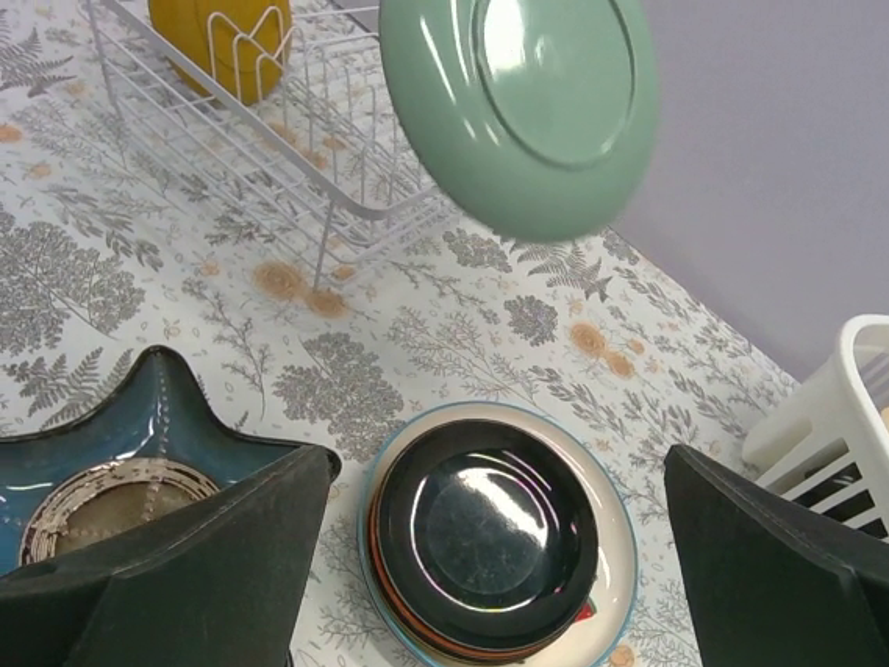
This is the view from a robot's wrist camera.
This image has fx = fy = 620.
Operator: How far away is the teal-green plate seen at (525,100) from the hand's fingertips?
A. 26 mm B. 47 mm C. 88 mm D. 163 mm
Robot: D.
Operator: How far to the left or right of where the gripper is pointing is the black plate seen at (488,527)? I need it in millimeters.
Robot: 7 mm left
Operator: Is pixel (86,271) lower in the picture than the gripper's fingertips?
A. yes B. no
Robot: B.
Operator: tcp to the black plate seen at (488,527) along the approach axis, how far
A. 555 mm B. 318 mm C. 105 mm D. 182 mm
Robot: C.
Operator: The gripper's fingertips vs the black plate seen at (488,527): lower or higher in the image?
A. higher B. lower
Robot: A.
